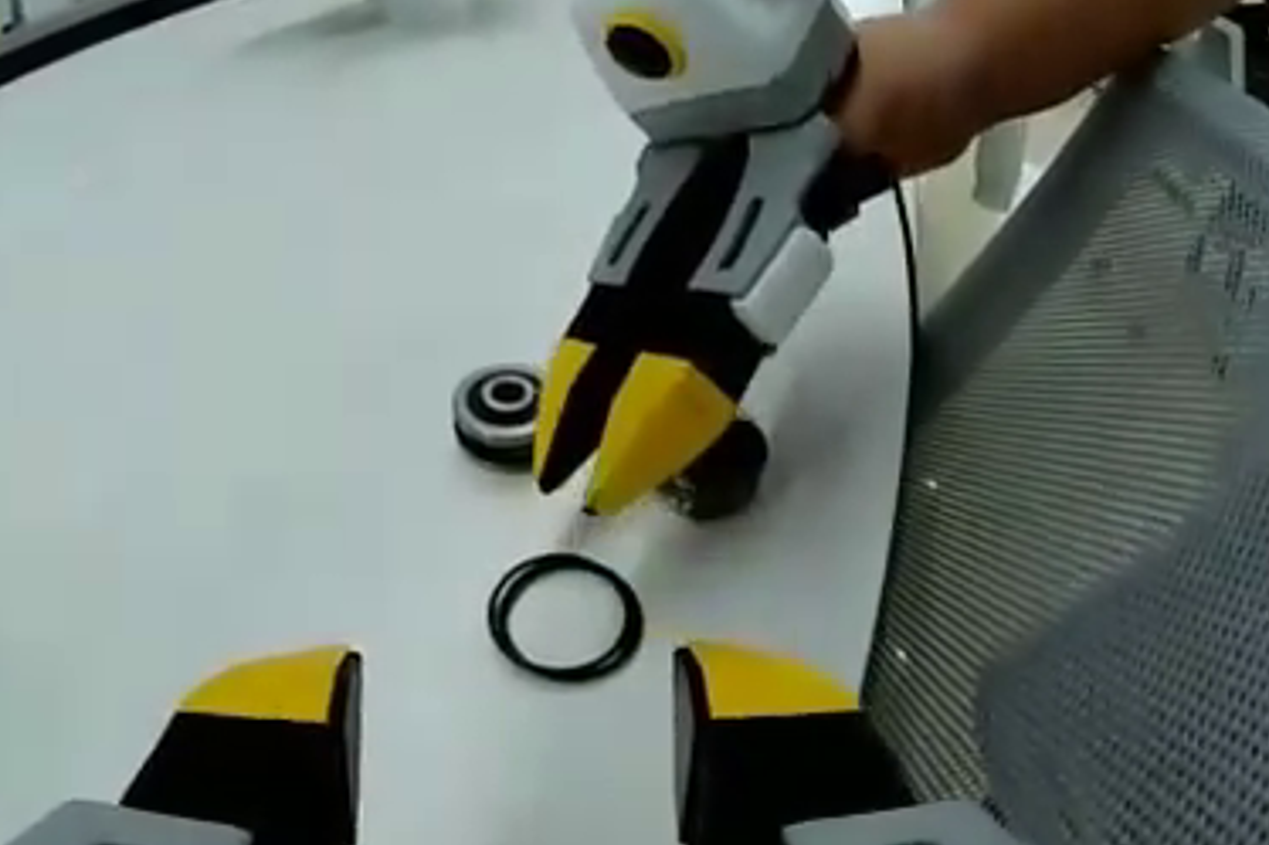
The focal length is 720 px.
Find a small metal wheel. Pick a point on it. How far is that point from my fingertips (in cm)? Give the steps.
Where the fingertips would meet: at (569, 664), depth ≈ 11.6 cm
Small metal wheel: at (714, 490), depth ≈ 23.5 cm
Ahead = object depth − fingertip depth = 23.5 − 11.6 = 11.9 cm
Right of the fingertips ≈ 5.2 cm
Down from the fingertips ≈ -0.3 cm
Distance = √(ahead² + right² + down²) = √(11.9² + 5.2² + (-0.3)²) = 13.0 cm
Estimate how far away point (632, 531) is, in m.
0.239
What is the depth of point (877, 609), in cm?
20.8
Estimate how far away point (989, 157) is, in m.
1.042
